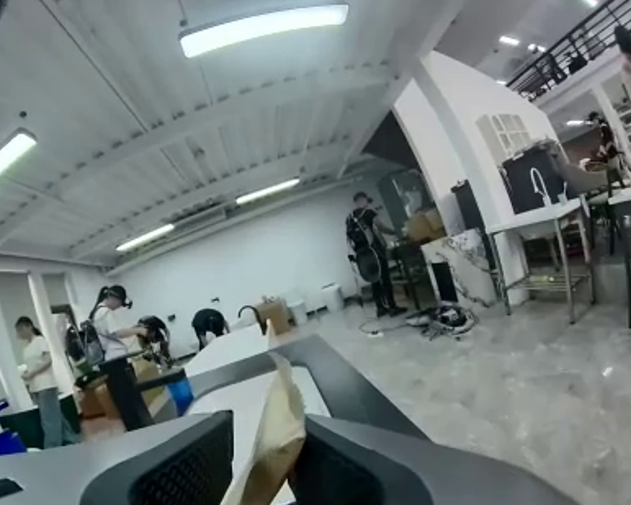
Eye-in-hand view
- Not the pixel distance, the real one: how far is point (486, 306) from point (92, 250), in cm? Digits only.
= 567.9
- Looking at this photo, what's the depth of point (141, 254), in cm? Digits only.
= 389.1
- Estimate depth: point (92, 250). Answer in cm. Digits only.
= 322.3
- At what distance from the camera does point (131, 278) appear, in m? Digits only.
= 3.800
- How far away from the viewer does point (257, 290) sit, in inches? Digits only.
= 169.1
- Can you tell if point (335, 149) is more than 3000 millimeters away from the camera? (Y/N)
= Y.
